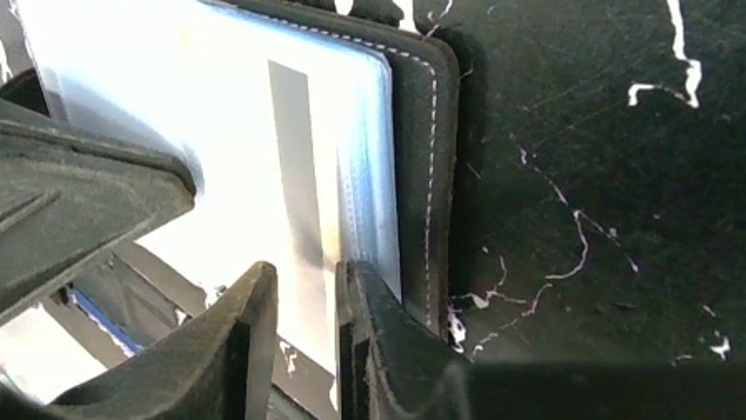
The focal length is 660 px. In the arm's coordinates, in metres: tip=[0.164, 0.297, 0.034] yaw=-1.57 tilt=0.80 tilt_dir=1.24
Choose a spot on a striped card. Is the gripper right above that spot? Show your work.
Striped card: at (223, 142)
Spot straight below the gripper: (332, 252)
Offset right in the image ~ -0.040 m
Offset up in the image ~ 0.012 m
Image right, in the arm's axes = (cos(yaw), sin(yaw)) = (cos(-1.57), sin(-1.57)) = (0.001, -1.000)
Image up, in the arm's axes = (-sin(yaw), cos(yaw)) = (1.000, 0.001)
Move = offset right * image right + offset up * image up = -0.040 * (0.001, -1.000) + 0.012 * (1.000, 0.001) = (0.012, 0.040) m
Goal = tip + move = (0.164, 0.297) + (0.012, 0.040) = (0.176, 0.337) m
Length of the move = sqrt(0.012**2 + 0.040**2) = 0.042 m
Lined up (within 0.02 m)? 0.042 >= 0.02, so no
